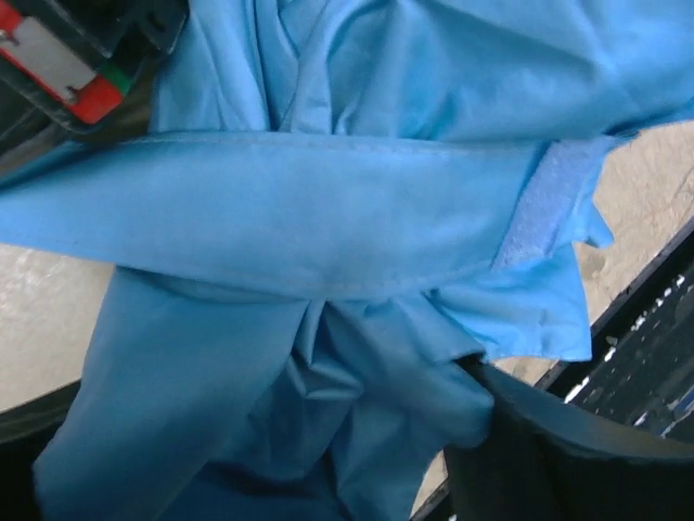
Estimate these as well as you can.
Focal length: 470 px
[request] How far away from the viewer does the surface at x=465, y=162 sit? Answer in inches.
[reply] approximately 3.9 in
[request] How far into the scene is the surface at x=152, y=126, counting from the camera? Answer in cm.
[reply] approximately 9.4 cm
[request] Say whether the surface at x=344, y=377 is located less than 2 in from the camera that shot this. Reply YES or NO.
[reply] NO
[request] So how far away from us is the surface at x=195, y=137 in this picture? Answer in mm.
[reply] approximately 93 mm
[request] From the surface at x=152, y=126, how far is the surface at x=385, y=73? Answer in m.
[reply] approximately 0.048 m
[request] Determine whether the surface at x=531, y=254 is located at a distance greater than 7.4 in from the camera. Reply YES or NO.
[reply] NO
